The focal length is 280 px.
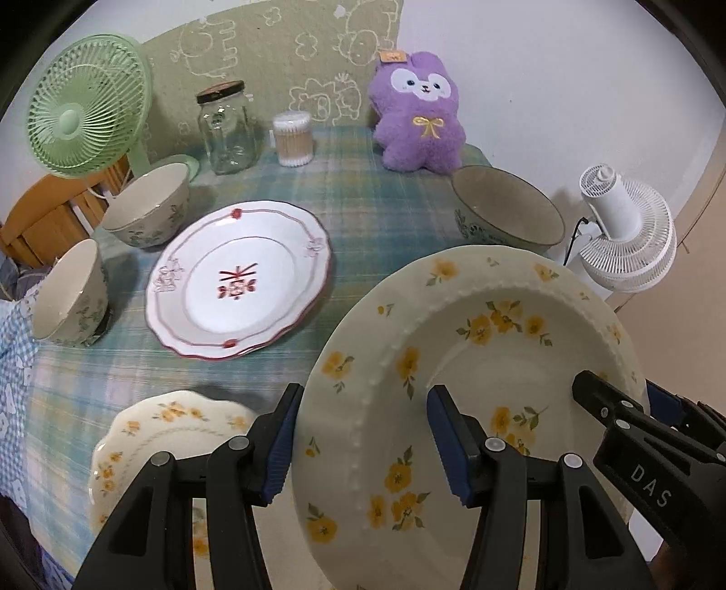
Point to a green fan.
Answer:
(86, 105)

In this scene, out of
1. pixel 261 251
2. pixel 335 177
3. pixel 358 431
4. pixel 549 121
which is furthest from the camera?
pixel 549 121

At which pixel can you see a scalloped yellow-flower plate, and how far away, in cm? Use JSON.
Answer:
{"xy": [167, 430], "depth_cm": 14.9}

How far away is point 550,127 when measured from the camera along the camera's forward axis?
0.382 meters

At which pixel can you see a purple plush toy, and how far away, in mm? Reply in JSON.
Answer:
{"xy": [419, 113], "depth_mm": 295}

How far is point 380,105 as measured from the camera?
31.5cm

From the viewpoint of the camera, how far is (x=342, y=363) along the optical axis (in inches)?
4.14

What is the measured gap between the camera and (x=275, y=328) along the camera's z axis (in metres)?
0.184

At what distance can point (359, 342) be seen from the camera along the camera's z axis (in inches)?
4.29

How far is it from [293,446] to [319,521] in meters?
0.030

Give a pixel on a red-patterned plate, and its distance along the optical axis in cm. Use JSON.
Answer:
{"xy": [236, 282], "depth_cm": 23.4}

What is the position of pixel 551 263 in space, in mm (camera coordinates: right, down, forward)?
(105, -30, 131)

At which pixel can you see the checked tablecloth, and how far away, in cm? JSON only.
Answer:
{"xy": [372, 199], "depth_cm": 31.3}

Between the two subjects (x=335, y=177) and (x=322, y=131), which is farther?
(x=322, y=131)

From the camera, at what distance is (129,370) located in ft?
0.611

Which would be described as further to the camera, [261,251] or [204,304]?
[261,251]

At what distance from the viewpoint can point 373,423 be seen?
101 mm

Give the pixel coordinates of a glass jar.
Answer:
(226,129)

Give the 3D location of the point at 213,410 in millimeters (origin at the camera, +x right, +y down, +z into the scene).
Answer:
(-96, 59, 150)

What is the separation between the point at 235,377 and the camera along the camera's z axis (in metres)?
0.195

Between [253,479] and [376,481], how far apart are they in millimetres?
50

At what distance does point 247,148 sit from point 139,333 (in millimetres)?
291

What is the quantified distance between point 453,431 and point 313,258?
0.591ft
